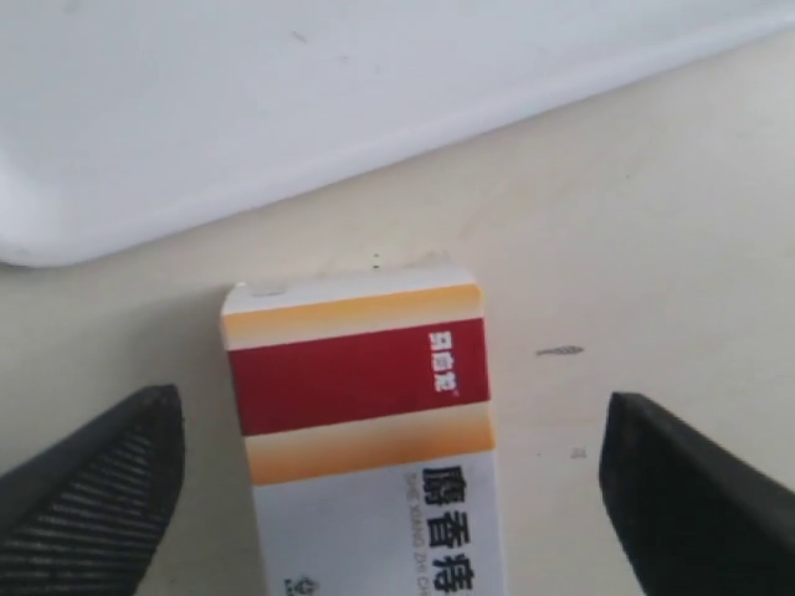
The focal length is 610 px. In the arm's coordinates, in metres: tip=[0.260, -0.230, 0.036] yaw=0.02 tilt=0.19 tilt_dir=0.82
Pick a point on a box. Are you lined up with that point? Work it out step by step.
Box: pixel (360, 373)
Going straight down, the gripper lands at: (391, 391)
Offset right in the picture ≈ -0.006 m
Offset up in the picture ≈ 0.005 m
Picture right, in the arm's axes = (cos(yaw), sin(yaw)) = (cos(0.02), sin(0.02)) = (1.000, 0.020)
Picture up, in the arm's axes = (-sin(yaw), cos(yaw)) = (-0.020, 1.000)
Move = offset right × picture right + offset up × picture up = -0.006 × (1.000, 0.020) + 0.005 × (-0.020, 1.000) = (-0.006, 0.005) m
New position = tip + move = (0.260, -0.230) + (-0.006, 0.005) = (0.254, -0.225) m
Length of the move = √((-0.006)² + 0.005²) = 0.008 m
Lined up (within 0.02 m)? 0.008 < 0.02, so yes
